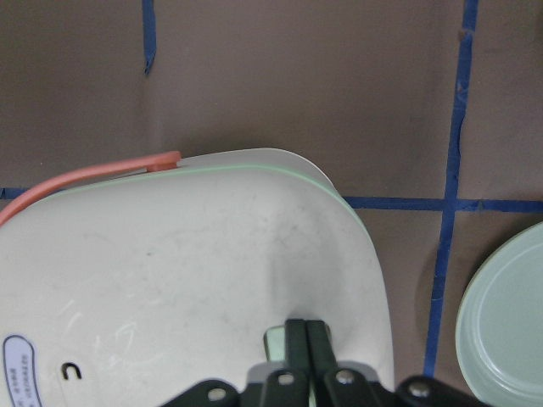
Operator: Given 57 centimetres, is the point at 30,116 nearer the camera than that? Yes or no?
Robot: yes
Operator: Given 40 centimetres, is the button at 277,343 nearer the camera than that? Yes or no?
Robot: yes
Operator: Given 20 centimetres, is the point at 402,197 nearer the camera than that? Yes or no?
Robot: no
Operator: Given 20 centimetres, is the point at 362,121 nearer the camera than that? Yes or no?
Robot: no
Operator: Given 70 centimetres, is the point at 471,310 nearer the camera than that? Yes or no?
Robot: yes
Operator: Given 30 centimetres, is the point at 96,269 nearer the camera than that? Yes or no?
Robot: yes
